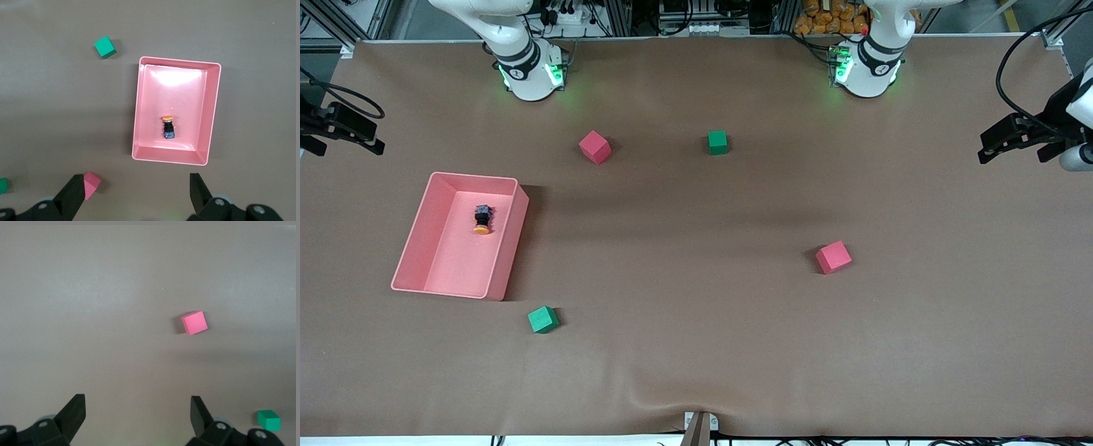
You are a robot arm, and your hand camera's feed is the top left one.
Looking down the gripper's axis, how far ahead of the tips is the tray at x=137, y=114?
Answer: Still 430 mm.
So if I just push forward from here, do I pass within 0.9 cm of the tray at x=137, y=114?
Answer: No.
